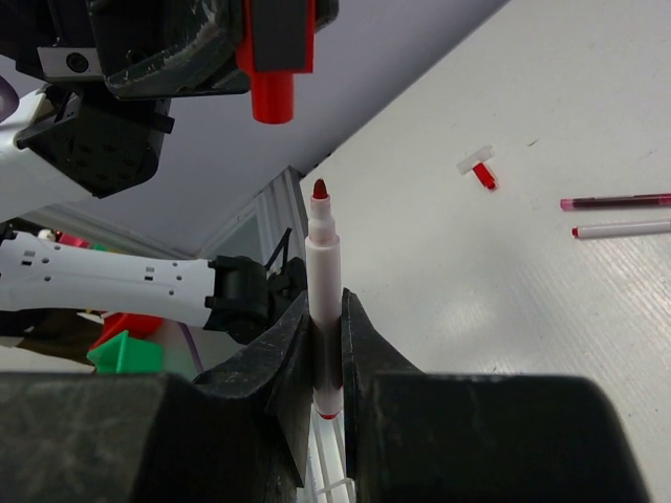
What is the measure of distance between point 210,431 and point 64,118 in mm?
259

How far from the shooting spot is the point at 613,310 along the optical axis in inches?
13.19

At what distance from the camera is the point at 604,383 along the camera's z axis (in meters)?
0.321

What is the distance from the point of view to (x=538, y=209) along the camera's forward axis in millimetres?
409

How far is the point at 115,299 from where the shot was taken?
409 mm

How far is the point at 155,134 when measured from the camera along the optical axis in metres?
0.249

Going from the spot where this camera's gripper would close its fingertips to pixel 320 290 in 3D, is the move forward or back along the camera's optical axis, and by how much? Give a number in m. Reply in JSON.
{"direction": "back", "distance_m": 0.039}

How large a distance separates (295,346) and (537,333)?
334 millimetres

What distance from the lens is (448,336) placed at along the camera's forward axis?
42.2cm

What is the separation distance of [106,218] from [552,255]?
27.53 inches

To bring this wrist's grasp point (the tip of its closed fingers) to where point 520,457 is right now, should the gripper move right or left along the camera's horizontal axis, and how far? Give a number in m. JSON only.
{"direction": "right", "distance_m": 0.018}

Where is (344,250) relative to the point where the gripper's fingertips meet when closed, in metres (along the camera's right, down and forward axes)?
(0.007, -0.016, 0.421)

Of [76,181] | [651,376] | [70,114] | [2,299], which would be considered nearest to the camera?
[70,114]

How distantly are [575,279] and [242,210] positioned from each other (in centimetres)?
58.0

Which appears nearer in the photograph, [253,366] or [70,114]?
[253,366]

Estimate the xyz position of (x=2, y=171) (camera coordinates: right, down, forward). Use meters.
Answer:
(-0.209, -0.048, 0.250)

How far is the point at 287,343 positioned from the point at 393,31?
0.597 metres

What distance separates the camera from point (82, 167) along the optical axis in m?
0.248

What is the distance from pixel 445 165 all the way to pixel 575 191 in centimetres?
15.8

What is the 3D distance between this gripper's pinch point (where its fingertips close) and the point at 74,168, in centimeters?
20.0

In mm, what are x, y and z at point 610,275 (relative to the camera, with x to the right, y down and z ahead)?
(227, 22, 346)

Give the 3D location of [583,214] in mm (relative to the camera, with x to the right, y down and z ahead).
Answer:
(223, -32, 379)

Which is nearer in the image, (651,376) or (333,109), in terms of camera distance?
(651,376)

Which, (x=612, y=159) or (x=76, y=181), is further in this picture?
(x=612, y=159)

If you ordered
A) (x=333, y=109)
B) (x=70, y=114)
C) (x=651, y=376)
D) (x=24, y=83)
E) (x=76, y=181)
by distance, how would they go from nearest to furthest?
(x=70, y=114)
(x=76, y=181)
(x=651, y=376)
(x=24, y=83)
(x=333, y=109)

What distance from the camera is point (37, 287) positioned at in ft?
1.231

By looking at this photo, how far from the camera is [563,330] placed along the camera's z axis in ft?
1.163
